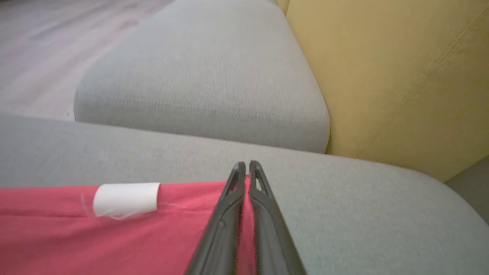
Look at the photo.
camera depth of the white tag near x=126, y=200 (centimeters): 16.3
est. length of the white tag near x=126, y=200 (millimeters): 53
